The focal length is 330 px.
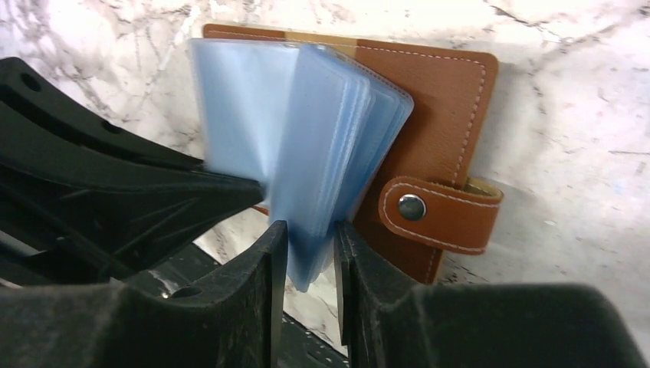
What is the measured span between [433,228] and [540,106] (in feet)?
0.181

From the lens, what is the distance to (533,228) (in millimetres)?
123

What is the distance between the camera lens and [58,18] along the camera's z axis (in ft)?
1.027

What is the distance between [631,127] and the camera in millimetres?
100

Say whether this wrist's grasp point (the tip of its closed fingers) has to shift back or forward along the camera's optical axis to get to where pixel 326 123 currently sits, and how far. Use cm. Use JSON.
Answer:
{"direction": "back", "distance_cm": 3.2}

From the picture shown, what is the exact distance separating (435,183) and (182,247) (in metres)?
0.140

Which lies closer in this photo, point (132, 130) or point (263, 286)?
point (263, 286)

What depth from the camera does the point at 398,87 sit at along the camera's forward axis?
12.3cm

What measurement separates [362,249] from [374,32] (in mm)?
91

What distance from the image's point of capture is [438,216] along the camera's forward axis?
4.35 inches

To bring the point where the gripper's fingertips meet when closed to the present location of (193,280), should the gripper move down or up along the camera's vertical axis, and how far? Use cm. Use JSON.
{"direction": "down", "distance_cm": 6.3}

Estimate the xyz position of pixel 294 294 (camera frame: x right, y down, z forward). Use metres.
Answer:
(-0.021, 0.070, 0.213)

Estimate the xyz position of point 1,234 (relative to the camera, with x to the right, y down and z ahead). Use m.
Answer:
(-0.116, 0.017, 0.118)

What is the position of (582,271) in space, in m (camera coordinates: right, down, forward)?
(0.091, 0.031, 0.117)

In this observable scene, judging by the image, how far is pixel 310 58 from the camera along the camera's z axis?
0.120 m

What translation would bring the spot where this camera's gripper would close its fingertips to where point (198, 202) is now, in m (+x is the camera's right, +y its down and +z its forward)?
(-0.058, -0.010, 0.017)

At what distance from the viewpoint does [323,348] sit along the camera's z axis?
21.1 cm

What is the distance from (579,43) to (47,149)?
7.20 inches

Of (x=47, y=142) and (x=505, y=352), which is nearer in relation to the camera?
(x=505, y=352)

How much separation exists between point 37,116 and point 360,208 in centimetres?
13.1

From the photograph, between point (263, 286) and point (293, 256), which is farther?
point (293, 256)

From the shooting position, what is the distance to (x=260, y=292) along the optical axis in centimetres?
8.2

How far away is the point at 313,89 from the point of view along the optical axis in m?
0.121

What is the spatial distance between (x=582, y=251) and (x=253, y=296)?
114 mm

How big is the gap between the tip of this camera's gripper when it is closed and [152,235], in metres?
0.086

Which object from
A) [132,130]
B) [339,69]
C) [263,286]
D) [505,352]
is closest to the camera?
[505,352]

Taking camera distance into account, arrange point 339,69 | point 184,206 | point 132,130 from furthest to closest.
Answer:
1. point 132,130
2. point 184,206
3. point 339,69
